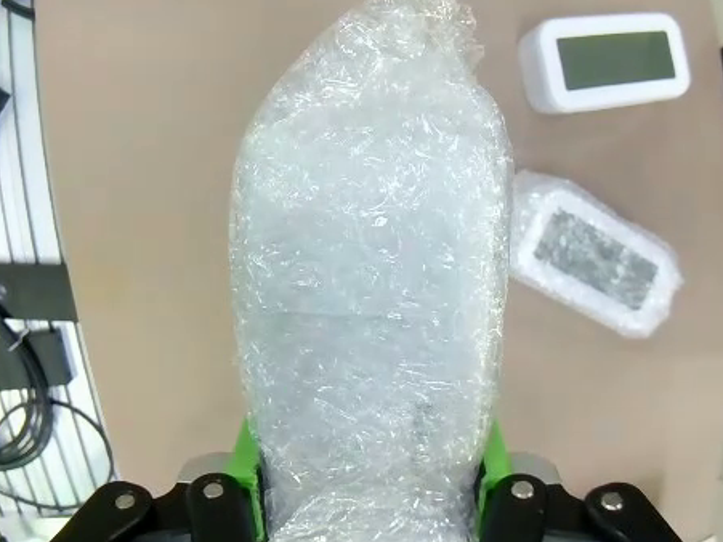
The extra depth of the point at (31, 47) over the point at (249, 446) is 388 millimeters.
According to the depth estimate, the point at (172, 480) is 460 millimeters from the camera.
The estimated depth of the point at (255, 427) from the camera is 118 millimeters.
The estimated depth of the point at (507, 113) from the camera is 438 millimeters.
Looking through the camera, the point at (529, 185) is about 413 millimeters away.
